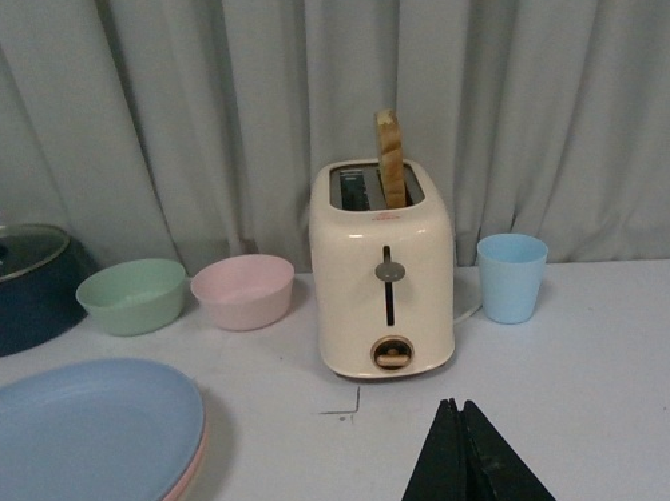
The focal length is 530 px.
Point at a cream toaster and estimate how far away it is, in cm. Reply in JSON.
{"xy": [381, 258], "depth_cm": 44.9}
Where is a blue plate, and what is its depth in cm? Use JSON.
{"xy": [75, 448], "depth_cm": 45.1}
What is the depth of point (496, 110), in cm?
61.2
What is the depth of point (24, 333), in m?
0.585
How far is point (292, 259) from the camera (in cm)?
70.5
